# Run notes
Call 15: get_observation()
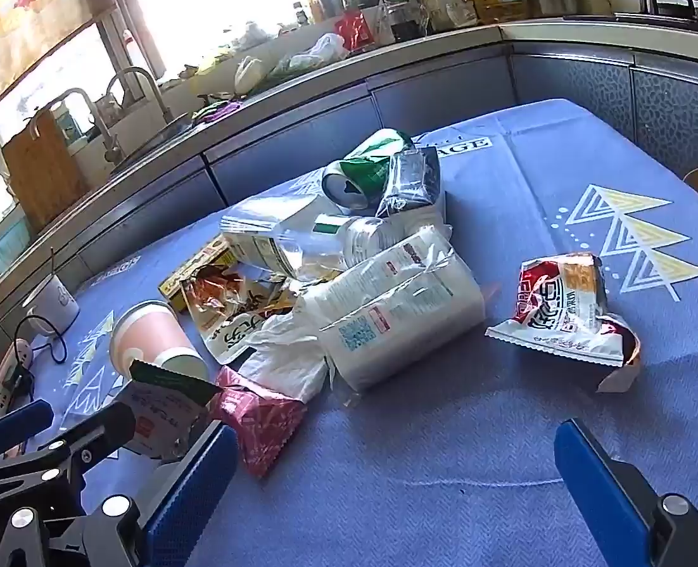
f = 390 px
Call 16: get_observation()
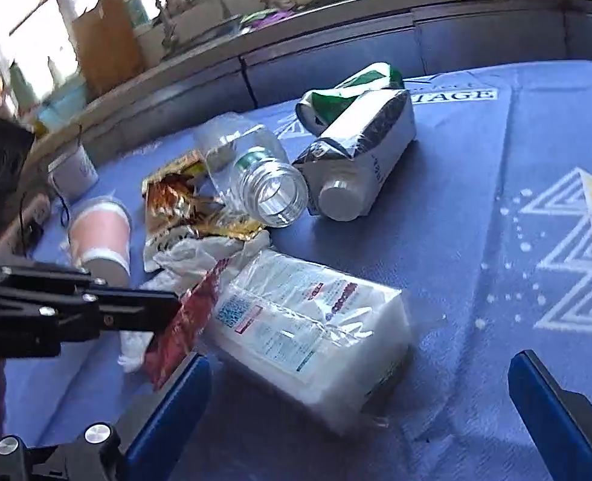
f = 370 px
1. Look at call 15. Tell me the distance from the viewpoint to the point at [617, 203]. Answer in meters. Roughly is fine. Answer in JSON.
{"estimate_m": 0.26}
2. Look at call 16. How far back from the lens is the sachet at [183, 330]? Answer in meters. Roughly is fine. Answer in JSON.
{"estimate_m": 0.16}
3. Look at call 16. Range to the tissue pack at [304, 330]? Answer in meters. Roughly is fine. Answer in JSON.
{"estimate_m": 0.15}
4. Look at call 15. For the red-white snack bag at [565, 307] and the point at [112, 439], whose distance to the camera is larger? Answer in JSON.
{"estimate": "red-white snack bag at [565, 307]"}
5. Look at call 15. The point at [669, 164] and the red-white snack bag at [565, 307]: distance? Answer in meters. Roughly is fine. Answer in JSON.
{"estimate_m": 0.58}
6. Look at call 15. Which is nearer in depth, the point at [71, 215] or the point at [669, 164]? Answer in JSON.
{"estimate": "point at [669, 164]"}
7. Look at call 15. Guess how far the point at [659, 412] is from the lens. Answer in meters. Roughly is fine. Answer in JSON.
{"estimate_m": 0.14}
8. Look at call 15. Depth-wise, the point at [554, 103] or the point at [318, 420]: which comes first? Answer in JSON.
{"estimate": "point at [318, 420]"}
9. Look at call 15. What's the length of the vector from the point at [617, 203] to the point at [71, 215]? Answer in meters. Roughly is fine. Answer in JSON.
{"estimate_m": 1.05}
